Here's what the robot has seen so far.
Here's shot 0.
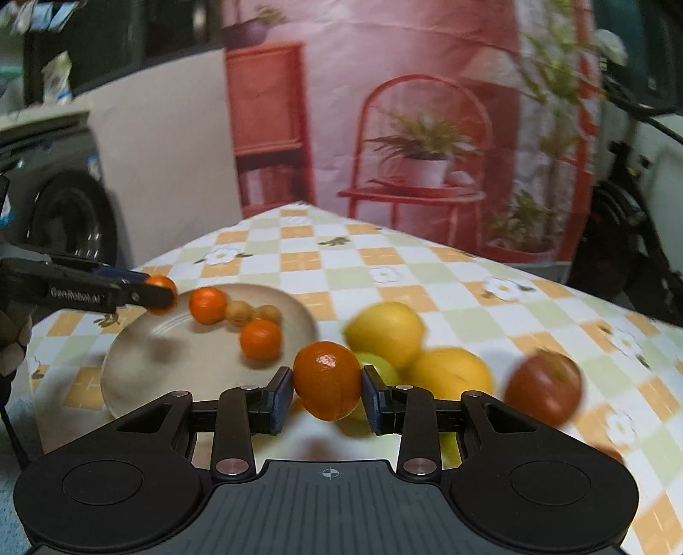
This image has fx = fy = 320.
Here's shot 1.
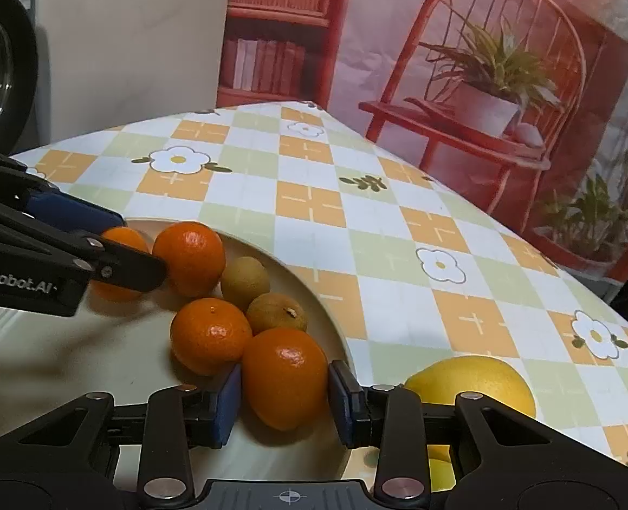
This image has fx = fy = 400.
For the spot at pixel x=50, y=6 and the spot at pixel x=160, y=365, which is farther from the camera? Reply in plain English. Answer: The spot at pixel x=50, y=6, by depth.
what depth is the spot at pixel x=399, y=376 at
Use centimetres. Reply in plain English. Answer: The depth is 20.7 cm.
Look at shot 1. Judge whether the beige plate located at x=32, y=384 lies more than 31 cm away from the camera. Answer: No.
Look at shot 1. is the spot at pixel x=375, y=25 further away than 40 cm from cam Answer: Yes.
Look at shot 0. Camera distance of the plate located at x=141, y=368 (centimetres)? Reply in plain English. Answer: I'd estimate 25.3 cm.
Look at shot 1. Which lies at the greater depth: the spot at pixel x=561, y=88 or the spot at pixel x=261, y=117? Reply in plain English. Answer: The spot at pixel x=561, y=88 sits farther back.
